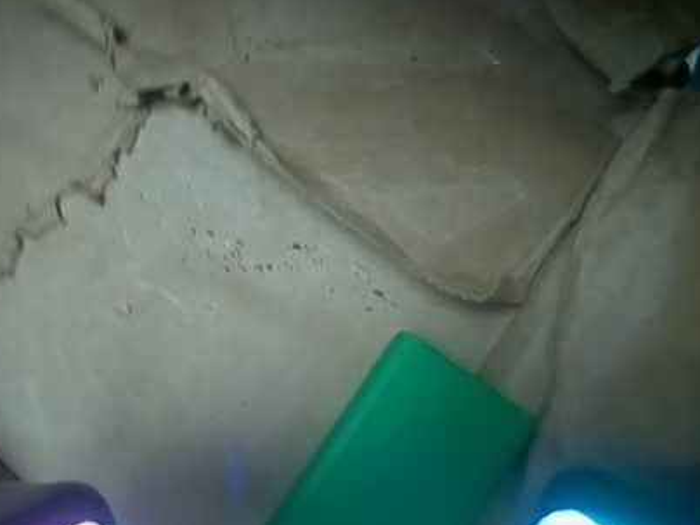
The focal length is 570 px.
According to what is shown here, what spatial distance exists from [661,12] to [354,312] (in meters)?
0.08

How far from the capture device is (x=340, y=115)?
0.380ft

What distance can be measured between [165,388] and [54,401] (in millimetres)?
22

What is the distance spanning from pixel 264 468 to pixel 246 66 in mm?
81

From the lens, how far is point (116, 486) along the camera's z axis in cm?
10.5

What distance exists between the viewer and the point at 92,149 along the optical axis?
11.4 cm

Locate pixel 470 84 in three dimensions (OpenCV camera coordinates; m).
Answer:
(0.024, -0.036, 0.121)

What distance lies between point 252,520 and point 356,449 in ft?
0.09

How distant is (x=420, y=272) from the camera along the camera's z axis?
0.376 feet

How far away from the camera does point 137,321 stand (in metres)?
0.11

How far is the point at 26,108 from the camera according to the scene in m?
0.11

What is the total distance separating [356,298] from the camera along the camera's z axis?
4.54 inches

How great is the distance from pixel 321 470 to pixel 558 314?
57 millimetres

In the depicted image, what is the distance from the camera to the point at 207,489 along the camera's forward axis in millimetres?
107

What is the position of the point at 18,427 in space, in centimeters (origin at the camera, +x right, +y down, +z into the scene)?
(-6.6, 3.2, 10.5)

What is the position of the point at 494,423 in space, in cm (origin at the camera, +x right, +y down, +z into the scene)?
(2.7, 2.9, 10.4)

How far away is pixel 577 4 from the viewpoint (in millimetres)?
120

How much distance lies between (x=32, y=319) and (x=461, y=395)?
8.5 centimetres
